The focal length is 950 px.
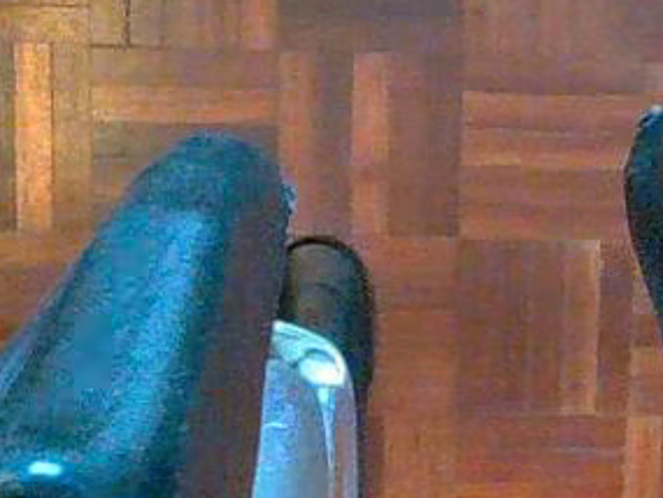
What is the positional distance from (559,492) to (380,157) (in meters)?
0.285

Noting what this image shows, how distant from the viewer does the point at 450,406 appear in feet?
2.260

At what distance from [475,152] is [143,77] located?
0.239 metres

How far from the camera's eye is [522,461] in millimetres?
688

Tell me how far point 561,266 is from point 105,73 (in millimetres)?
352

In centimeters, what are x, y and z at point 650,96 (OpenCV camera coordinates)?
(23.2, -11.1, 66.3)

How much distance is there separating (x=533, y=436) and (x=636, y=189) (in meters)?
0.618

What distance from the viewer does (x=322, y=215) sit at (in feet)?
2.221

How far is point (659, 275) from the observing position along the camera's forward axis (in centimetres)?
9.2

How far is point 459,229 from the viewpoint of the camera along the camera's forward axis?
0.675 m

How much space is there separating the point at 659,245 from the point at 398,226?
1.918ft

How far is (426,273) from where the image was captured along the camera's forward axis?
68.0cm

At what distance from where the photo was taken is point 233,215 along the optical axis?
0.078 meters

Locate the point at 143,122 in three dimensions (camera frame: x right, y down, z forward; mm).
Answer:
(-131, -88, 677)

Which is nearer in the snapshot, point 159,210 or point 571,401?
point 159,210

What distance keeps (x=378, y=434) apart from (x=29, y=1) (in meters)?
0.391

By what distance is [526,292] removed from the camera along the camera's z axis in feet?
2.219

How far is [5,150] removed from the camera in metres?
0.681

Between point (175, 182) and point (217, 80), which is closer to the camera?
point (175, 182)

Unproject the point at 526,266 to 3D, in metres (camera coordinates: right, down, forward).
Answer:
(0.143, 0.013, 0.675)

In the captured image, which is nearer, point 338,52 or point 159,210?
point 159,210
